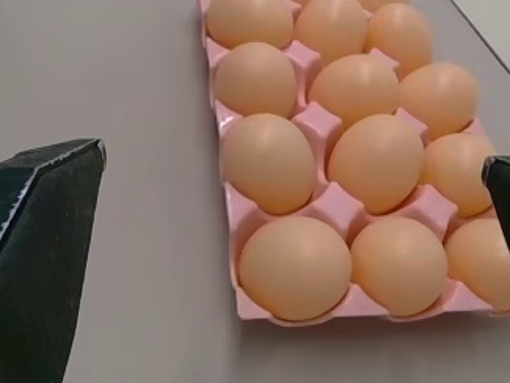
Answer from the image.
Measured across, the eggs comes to 4.2 cm.
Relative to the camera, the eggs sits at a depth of 22.8 cm.
